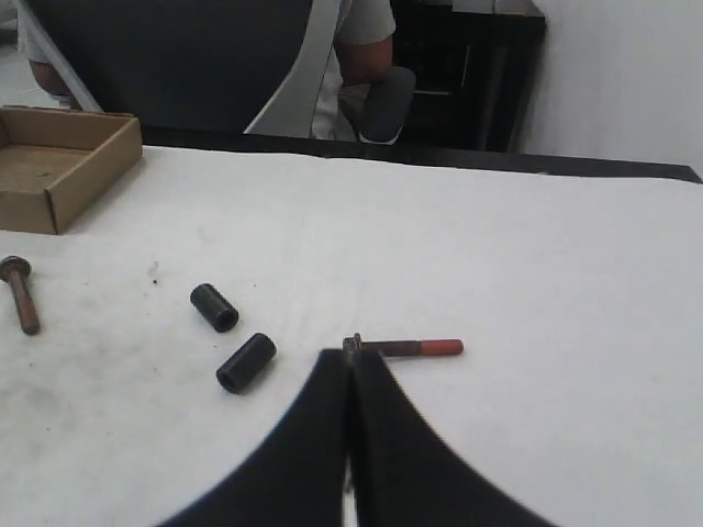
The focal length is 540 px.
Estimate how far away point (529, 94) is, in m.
1.307
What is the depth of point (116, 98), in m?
0.746
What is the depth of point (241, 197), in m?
0.495
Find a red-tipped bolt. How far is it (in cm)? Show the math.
Position in the image: (400, 347)
Edges: (343, 344), (462, 350)
Size in the image = sqrt((462 - 343)**2 + (350 - 344)**2) = 119 px
Real size ~ 7.7 cm
Depth = focal length * real size / size in the image = 540 * 7.7 / 119 = 34.9 cm
